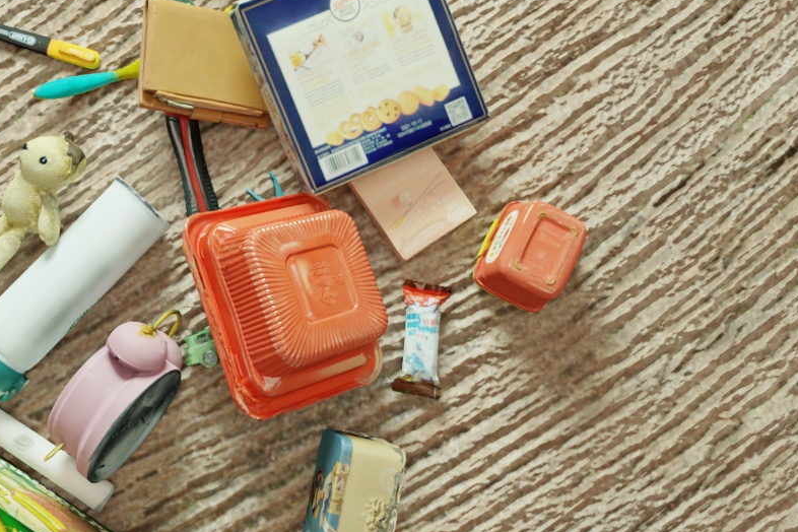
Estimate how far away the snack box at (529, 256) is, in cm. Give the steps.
Edges: (554, 206), (505, 301)
Physical size ≈ 9.7 cm
Size in the image = √((554 − 505)² + (301 − 206)²) = 107 px
Focal length ≈ 930 px
Distance from the camera = focal length × physical size ÷ size in the image = 930 × 9.7 ÷ 107 = 84.3 cm
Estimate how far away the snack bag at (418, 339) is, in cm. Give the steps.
Edges: (428, 284), (416, 395)
Physical size ≈ 10.3 cm
Size in the image = √((428 − 416)² + (395 − 284)²) = 112 px
Distance from the camera = focal length × physical size ÷ size in the image = 930 × 10.3 ÷ 112 = 85.5 cm
